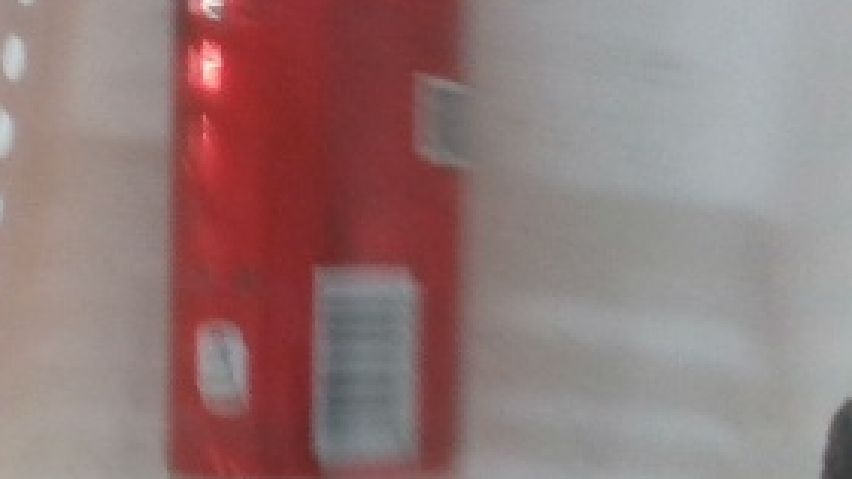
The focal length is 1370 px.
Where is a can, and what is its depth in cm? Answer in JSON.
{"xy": [316, 89], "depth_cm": 23.5}
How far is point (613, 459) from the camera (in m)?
0.286
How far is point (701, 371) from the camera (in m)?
0.288
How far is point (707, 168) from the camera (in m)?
0.291
